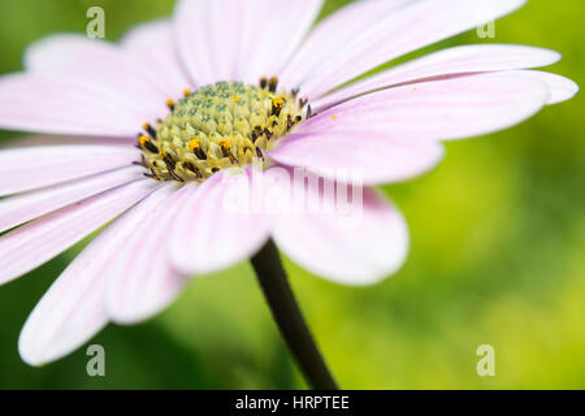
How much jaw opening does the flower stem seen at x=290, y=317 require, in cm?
0.2 cm
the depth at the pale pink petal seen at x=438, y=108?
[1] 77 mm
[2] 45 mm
[1] 77 mm
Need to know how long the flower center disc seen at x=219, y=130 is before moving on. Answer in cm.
1.6 cm
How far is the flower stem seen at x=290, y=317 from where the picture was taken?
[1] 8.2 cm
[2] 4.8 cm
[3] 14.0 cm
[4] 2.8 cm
[1] 8.2 cm
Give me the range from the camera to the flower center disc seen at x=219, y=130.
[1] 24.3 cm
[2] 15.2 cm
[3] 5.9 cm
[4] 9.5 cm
[4] 9.5 cm
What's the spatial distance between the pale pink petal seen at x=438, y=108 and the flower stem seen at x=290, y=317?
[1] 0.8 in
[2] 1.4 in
[1] 0.8 in
